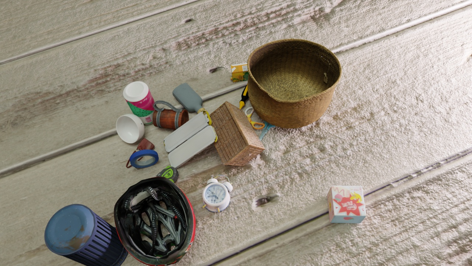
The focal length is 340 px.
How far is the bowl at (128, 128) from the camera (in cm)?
121.6
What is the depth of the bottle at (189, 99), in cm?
128.5
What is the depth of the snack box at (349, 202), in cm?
102.5
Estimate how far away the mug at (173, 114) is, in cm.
122.0
